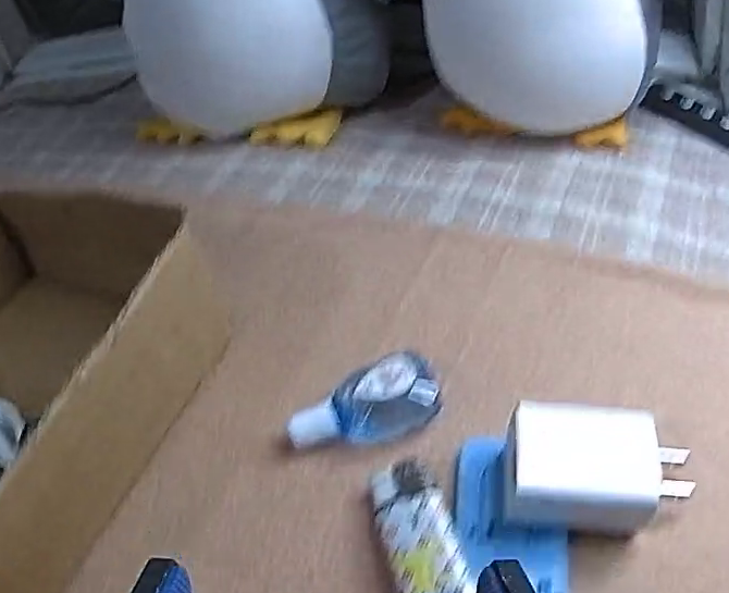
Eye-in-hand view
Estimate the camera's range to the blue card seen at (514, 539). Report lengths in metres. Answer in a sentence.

I'd estimate 0.201 metres.

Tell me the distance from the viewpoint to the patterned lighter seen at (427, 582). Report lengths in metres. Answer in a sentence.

That's 0.187 metres.

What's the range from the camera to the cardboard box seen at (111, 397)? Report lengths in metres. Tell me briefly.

0.224 metres, roughly.

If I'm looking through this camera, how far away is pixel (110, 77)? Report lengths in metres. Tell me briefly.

Looks like 0.561 metres.

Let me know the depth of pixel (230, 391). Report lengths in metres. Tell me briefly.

Depth: 0.275 metres.

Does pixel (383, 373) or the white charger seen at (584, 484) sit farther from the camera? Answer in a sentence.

I think pixel (383, 373).

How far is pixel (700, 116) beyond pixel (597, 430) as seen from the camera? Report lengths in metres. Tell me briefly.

Something like 0.134 metres.

